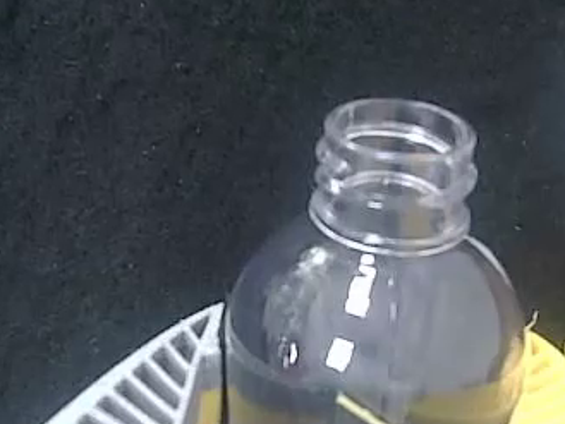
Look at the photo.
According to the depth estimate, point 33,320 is 0.189 m from the camera.
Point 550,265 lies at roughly 0.191 m from the camera.
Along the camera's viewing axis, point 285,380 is 0.103 m out.
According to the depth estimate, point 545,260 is 0.192 m from the camera.
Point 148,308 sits 0.189 m from the camera.
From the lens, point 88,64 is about 0.209 m away.
